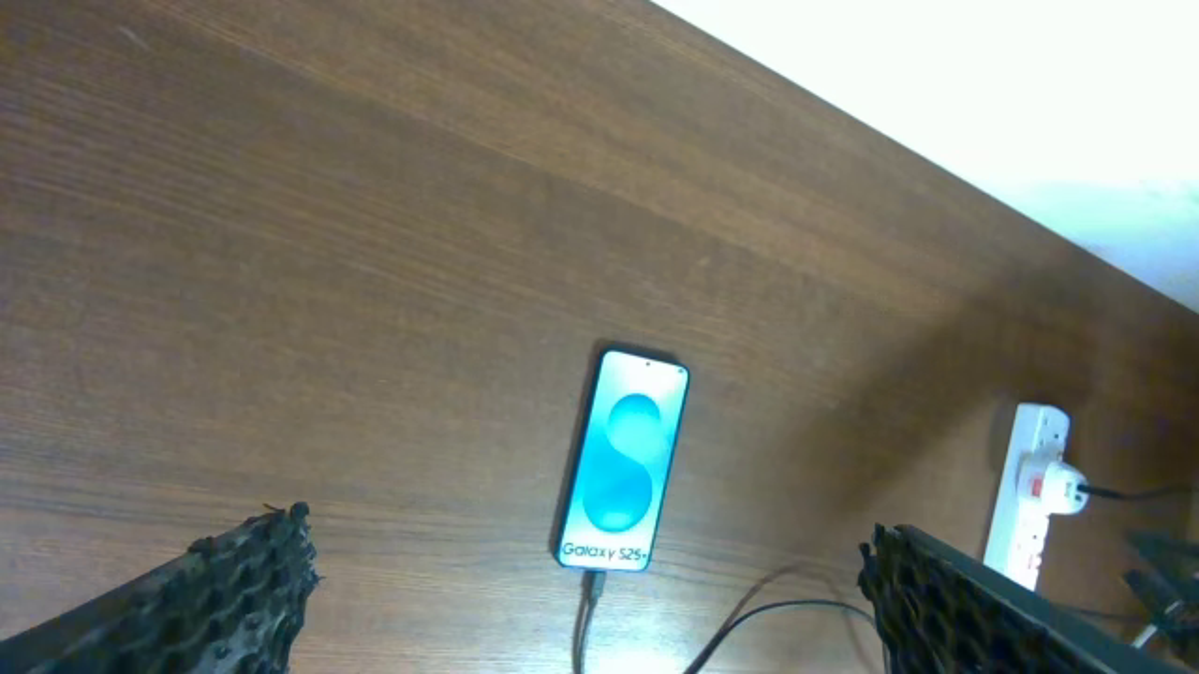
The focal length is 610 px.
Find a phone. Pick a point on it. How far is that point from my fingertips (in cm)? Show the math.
Where the fingertips would meet: pixel (595, 554), depth ≈ 9.5 cm
Phone: pixel (639, 390), depth ≈ 44.6 cm
Ahead = object depth - fingertip depth = 44.6 - 9.5 = 35.1 cm
Right of the fingertips ≈ 2.9 cm
Down from the fingertips ≈ 0.4 cm
Straight-line distance = √(ahead² + right² + down²) = √(35.1² + 2.9² + 0.4²) = 35.2 cm
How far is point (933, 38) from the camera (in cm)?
41.6
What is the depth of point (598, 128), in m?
0.436
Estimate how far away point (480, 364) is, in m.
0.406
